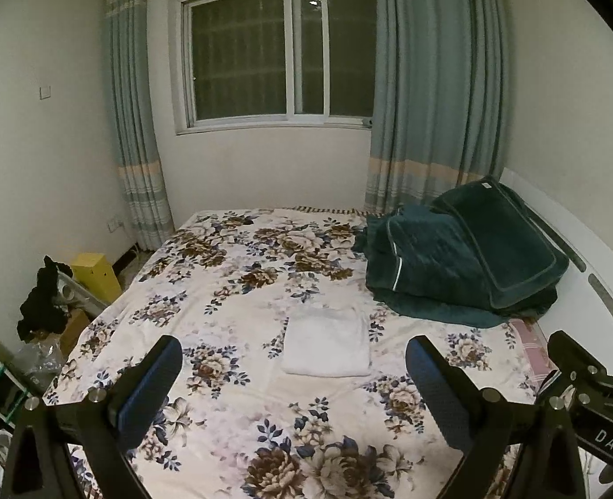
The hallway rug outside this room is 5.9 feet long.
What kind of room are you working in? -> You are in a bedroom, facing a bed below a window.
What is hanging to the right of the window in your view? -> A blue-green curtain
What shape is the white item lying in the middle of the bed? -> Roughly rectangular
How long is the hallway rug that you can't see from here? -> The hallway rug is 5.9 feet long.
In terms of distance from the camera, does the flower-printed bedspread near (246, 400) exceed the dark green blanket near (459, 263)? -> No
Find the distance between pixel (368, 289) and the camera. Use centimeters. Roughly is fine. Number only. -> 96
How distant is the flower-printed bedspread near (246, 400) from the folded white cloth rectangle near (327, 341)? Use centimeters. Roughly is fine. Number only. -> 30
